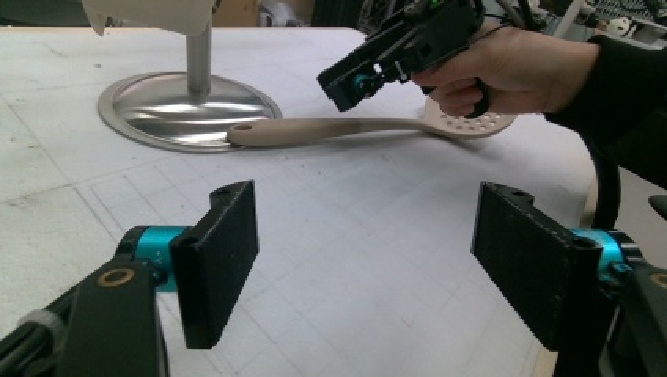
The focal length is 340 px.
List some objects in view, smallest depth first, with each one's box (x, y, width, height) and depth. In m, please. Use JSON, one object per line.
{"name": "beige slotted spoon", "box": [227, 99, 289, 47], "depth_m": 0.269}
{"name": "round silver metal stand", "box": [98, 22, 184, 130], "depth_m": 0.289}

